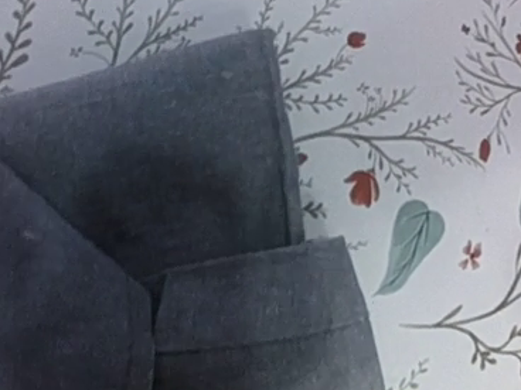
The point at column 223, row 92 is 1.5 centimeters above the table.
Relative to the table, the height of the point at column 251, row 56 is 1.6 centimeters.
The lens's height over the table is 13.0 centimeters.
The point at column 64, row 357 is 3.5 centimeters above the table.
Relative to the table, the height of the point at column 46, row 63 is 0.0 centimeters.
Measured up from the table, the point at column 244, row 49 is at 1.6 centimeters.
